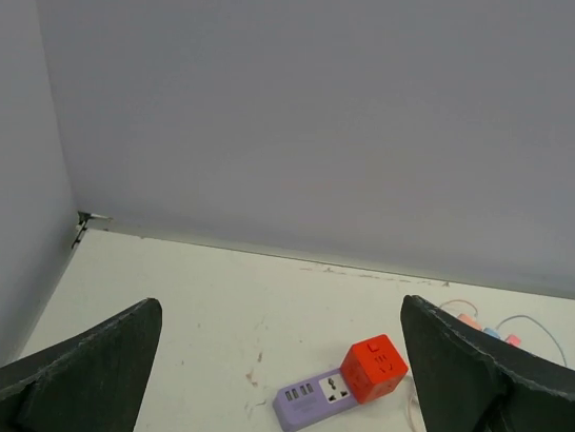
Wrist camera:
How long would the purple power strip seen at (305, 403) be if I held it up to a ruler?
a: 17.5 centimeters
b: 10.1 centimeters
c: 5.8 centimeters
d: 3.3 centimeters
b: 10.1 centimeters
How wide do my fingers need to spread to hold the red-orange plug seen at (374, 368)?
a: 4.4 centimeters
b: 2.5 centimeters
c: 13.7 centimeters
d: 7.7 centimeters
d: 7.7 centimeters
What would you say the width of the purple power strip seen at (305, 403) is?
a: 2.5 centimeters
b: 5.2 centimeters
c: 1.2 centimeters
b: 5.2 centimeters
